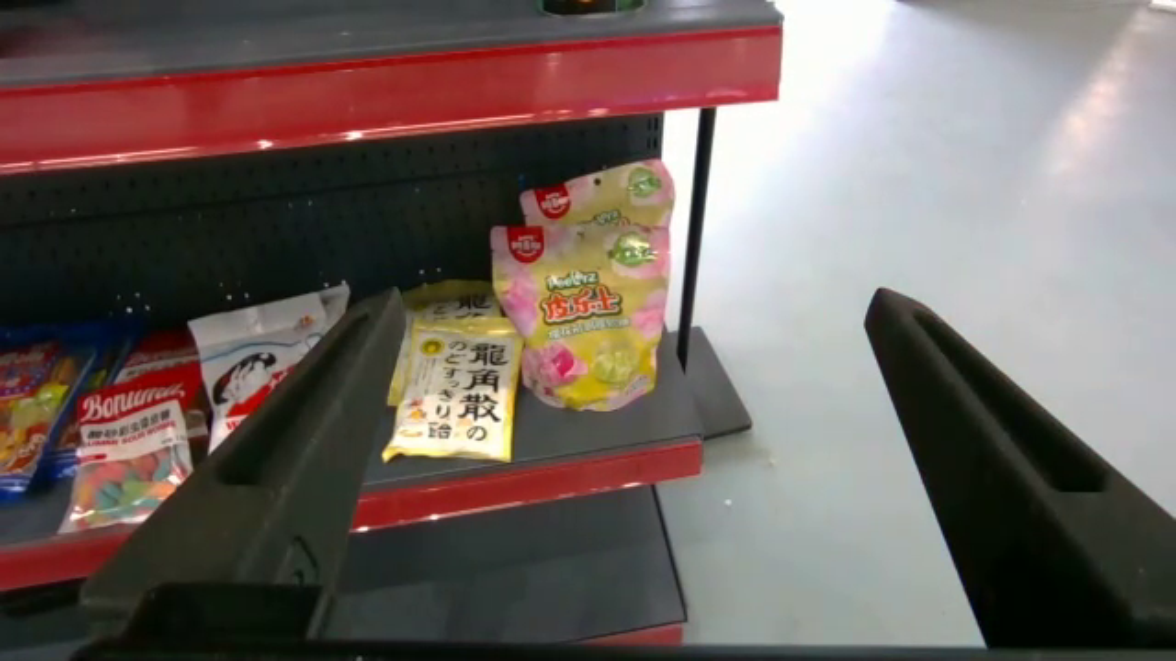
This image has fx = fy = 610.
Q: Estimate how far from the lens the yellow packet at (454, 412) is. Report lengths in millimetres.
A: Roughly 640 millimetres from the viewpoint.
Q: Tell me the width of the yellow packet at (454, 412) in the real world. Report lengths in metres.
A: Something like 0.119 metres.
